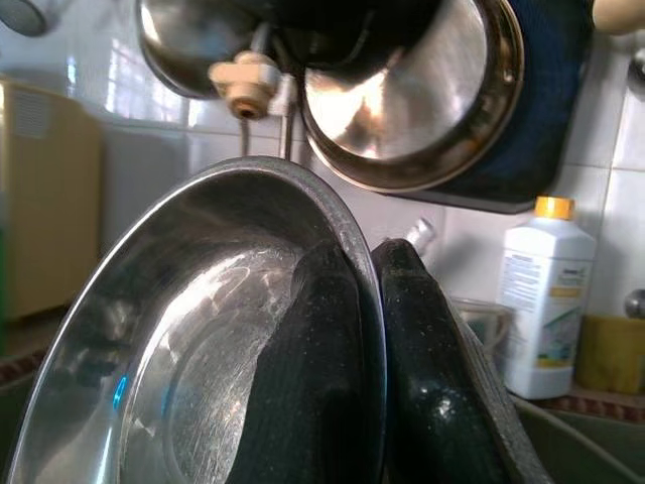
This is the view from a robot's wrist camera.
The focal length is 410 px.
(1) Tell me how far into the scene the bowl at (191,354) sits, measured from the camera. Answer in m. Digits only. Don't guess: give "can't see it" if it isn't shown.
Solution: 0.169
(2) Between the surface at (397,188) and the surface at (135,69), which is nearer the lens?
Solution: surface at (397,188)
